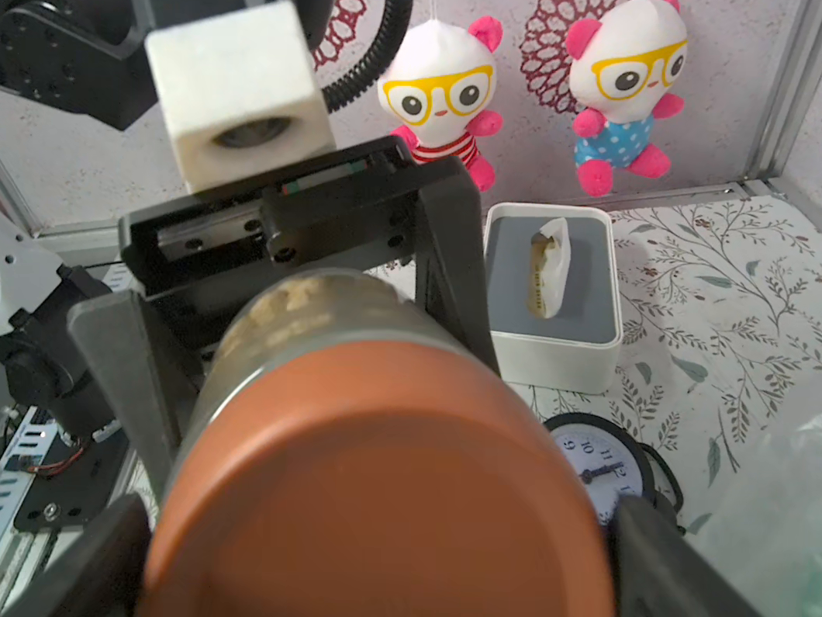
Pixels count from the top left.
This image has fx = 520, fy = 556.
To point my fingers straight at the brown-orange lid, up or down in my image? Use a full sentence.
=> Seen from the hand camera, aiming at the brown-orange lid calls for a shift up.
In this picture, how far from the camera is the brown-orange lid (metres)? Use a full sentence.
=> The brown-orange lid lies at roughly 0.079 m from the camera.
